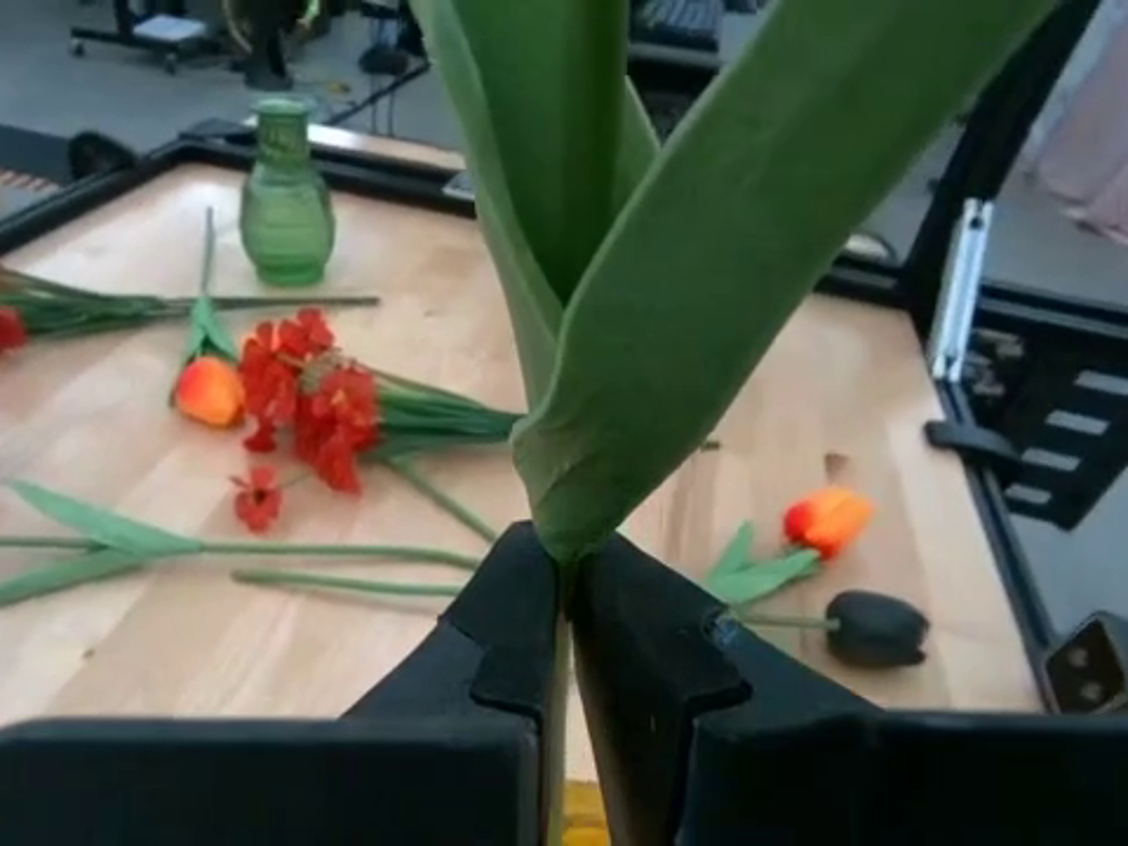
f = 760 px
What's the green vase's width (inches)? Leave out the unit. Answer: 2.4
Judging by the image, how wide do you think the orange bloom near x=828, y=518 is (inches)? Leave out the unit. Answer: 1.4
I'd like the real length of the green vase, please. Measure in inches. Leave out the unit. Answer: 5.3
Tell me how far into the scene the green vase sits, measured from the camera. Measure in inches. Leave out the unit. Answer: 22.1
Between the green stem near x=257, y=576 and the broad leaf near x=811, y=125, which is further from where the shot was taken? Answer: green stem
